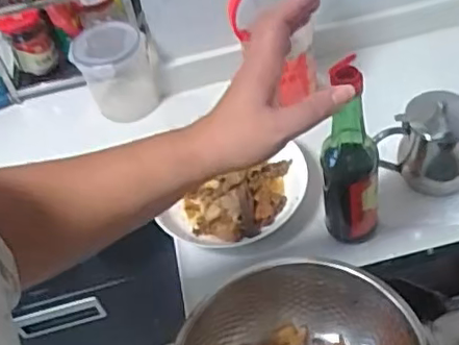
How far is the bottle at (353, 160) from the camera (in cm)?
69.0
